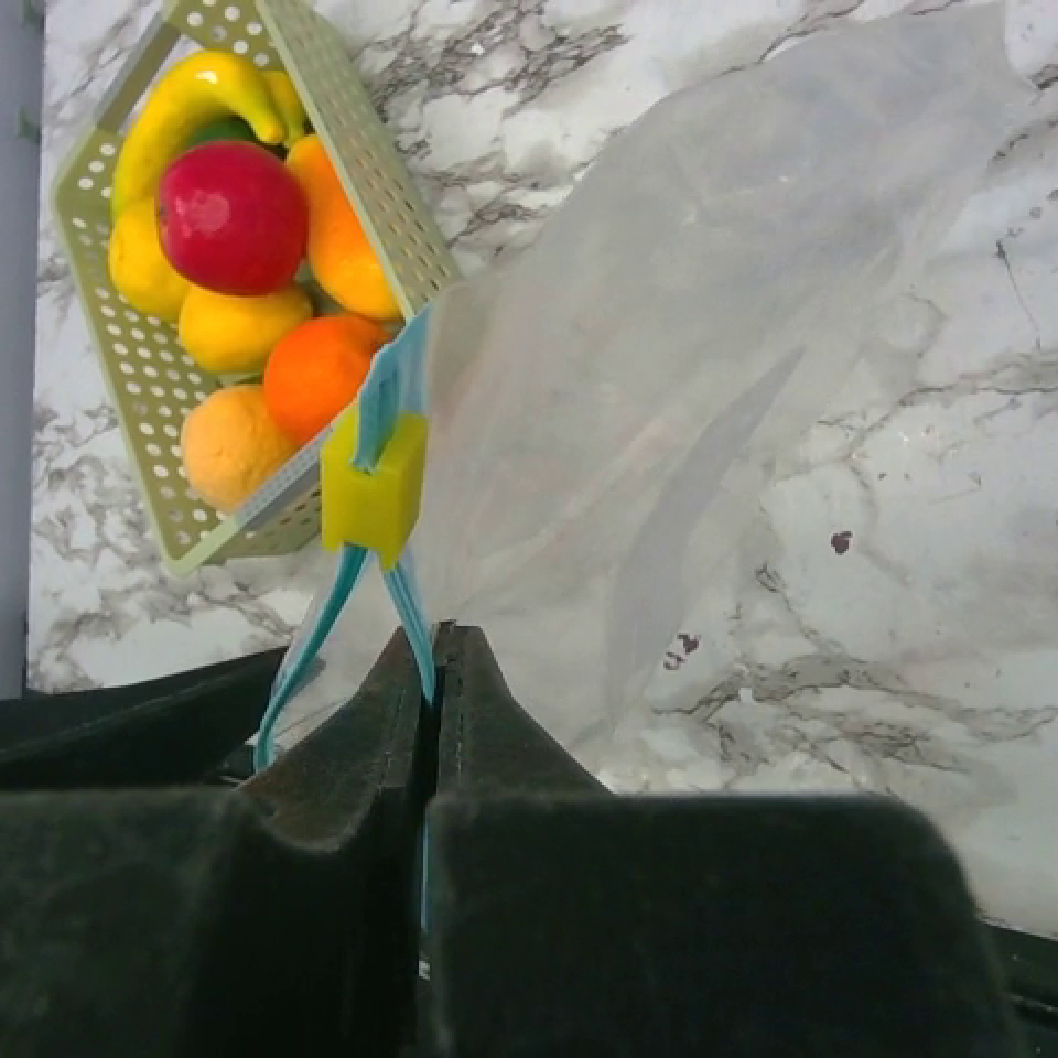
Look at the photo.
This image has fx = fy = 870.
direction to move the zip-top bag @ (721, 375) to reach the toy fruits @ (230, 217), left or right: left
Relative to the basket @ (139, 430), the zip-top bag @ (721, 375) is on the right in the image.
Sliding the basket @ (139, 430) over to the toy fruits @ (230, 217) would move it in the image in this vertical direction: up.
